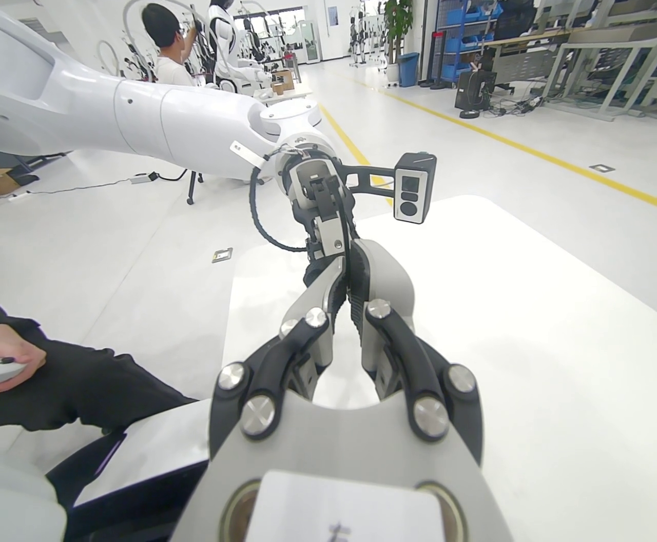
The z-distance from the camera to pixel column 271, row 269 is forty-five centimetres.
The z-distance from the camera to pixel column 378, row 256 is eleven centimetres.
The z-distance from the camera to pixel column 349, row 121 is three hundred forty centimetres.
The z-distance from the camera to pixel column 173, row 191 is two hundred forty-six centimetres.
The z-distance from the camera to pixel column 129, row 269 is one hundred fifty-eight centimetres.
The z-distance from the camera to pixel column 306, row 50 is five hundred sixty-four centimetres.
In the real scene, pixel column 129, row 269 and pixel column 429, row 108 are separated by four hundred one centimetres, point to point.
